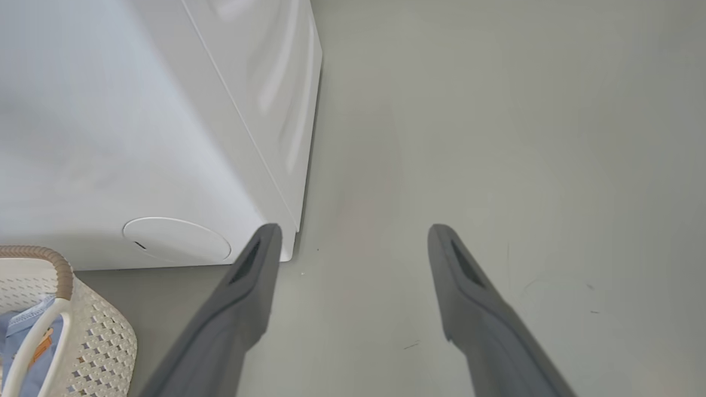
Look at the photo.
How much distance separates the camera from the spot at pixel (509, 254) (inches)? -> It's roughly 15.9 in from the lens.
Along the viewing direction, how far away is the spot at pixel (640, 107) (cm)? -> Maybe 48.4 cm.
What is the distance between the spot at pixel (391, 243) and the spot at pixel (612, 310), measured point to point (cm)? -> It comes to 21.9 cm.
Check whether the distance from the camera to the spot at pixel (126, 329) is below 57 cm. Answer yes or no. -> yes
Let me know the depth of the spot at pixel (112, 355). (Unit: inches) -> Its depth is about 14.0 in.
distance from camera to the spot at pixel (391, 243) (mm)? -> That's 432 mm.
